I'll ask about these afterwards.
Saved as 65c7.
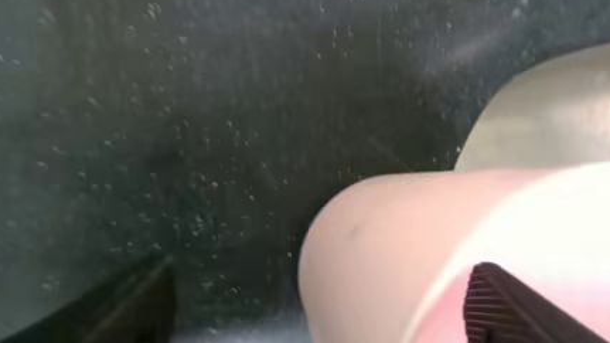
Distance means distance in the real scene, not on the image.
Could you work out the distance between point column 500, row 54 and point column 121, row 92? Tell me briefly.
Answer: ~14.3cm
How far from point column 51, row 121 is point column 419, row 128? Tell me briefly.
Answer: roughly 12.1cm
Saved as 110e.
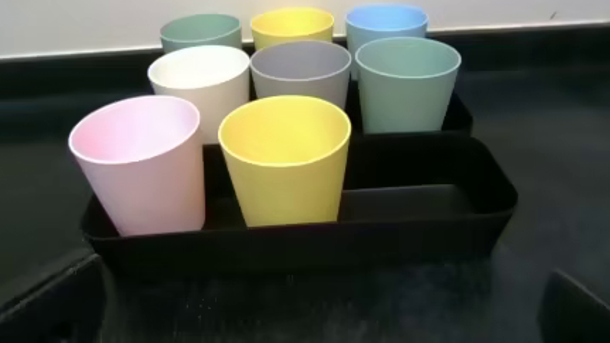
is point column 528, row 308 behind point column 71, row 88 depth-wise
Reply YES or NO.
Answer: NO
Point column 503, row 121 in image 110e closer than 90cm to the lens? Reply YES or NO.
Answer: YES
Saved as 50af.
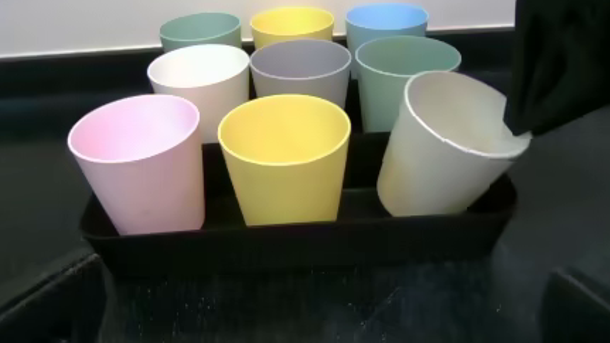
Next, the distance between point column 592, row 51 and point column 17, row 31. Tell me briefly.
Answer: 51.9cm or so.
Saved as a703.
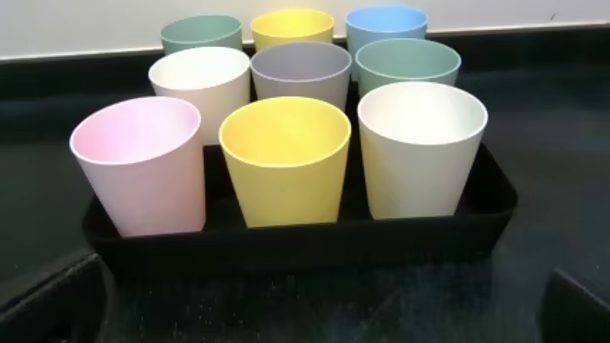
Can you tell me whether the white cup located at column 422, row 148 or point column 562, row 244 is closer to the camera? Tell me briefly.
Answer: the white cup located at column 422, row 148
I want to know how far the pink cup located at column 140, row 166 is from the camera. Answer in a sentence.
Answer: The camera is 24.7cm from the pink cup located at column 140, row 166.
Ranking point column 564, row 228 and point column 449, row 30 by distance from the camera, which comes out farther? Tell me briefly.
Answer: Point column 449, row 30, I'd say.
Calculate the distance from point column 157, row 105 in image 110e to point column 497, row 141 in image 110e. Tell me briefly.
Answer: Approximately 28.5cm.
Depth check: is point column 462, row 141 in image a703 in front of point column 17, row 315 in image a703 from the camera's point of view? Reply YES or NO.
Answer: NO
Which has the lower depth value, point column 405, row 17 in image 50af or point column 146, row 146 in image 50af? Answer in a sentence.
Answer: That's point column 146, row 146 in image 50af.
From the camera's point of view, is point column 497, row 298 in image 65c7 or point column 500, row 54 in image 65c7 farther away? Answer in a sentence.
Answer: Point column 500, row 54 in image 65c7 is farther.
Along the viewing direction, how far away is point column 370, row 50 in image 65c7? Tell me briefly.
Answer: 16.4cm from the camera.
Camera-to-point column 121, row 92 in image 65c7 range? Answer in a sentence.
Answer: Its depth is about 13.7cm.
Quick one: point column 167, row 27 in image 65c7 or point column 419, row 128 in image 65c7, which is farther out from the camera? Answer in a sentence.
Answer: That's point column 419, row 128 in image 65c7.
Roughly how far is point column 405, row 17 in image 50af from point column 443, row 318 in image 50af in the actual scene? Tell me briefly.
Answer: roughly 28.4cm
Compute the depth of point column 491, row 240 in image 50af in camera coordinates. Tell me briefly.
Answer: Close to 28.1cm.
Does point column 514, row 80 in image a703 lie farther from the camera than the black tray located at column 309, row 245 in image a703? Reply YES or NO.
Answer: YES
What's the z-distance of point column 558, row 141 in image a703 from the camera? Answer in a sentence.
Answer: It's about 39.8cm away.
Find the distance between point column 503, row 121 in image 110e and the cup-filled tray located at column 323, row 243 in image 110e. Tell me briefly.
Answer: About 24.9cm, straight-line.
